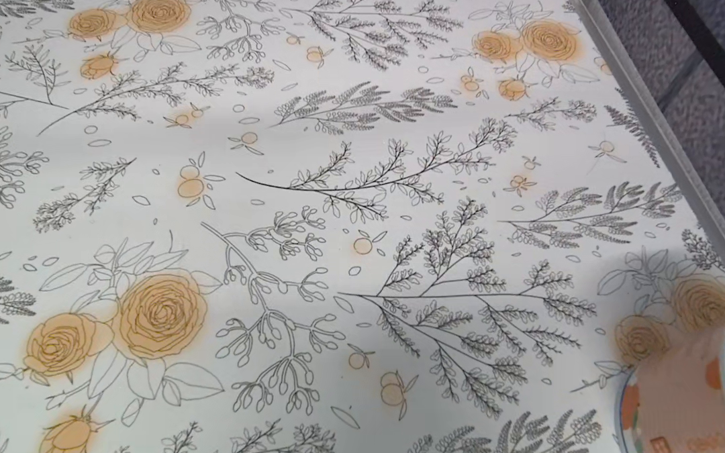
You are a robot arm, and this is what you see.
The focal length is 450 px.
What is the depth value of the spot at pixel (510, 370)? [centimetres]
~19.4 cm.
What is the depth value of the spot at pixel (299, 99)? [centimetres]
~27.2 cm.
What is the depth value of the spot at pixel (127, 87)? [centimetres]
~26.9 cm.
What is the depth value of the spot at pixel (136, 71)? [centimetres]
~27.7 cm.
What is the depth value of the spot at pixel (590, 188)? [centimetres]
~25.1 cm.
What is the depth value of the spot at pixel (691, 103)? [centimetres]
~32.7 cm.
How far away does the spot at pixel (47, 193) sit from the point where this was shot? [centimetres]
~22.8 cm.
